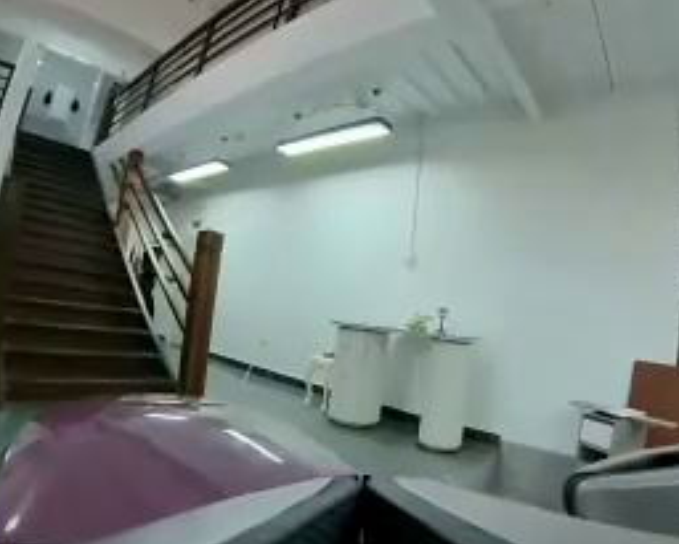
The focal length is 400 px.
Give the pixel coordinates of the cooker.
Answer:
(147, 468)

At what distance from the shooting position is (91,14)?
5313mm

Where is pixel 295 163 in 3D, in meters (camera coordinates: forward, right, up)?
(4.346, -0.487, 1.205)

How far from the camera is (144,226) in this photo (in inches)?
149.89

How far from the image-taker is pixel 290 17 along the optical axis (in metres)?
2.923

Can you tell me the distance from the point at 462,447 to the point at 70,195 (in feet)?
15.747

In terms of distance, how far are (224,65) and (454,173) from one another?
2.162 metres

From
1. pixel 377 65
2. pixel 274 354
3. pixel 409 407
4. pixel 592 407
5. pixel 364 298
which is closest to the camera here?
pixel 592 407

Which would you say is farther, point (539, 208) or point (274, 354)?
point (274, 354)

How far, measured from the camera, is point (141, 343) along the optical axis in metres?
3.057

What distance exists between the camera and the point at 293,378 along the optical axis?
389.8 centimetres

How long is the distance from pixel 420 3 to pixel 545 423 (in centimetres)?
269.9

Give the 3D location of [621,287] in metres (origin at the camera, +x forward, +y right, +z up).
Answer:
(2.228, 1.797, -0.095)

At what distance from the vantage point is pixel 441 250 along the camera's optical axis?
10.171 ft

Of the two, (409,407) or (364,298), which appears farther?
(364,298)

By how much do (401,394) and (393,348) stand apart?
373 mm

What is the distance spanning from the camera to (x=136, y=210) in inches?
157.96

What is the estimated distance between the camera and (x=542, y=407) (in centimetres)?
243.1
